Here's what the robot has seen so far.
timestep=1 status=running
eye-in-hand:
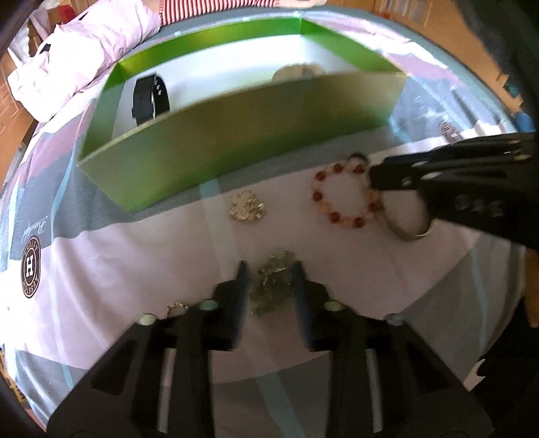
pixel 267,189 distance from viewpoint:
15.7 cm
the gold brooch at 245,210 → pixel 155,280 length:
8.4 cm
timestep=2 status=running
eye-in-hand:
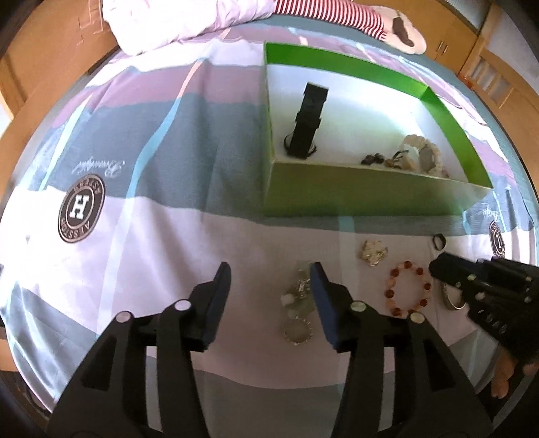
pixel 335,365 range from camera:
12.4 cm
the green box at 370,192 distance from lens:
14.0 cm
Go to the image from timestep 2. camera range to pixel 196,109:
21.8 cm
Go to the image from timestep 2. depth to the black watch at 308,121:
16.4 cm
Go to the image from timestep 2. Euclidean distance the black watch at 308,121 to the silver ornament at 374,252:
12.9 cm
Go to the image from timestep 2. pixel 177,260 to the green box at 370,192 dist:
15.5 cm
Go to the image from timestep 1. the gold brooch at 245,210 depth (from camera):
14.8 cm
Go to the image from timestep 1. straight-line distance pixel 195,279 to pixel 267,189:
8.4 cm
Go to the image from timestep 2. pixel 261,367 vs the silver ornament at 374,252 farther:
the silver ornament at 374,252
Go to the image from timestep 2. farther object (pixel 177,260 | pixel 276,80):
pixel 276,80
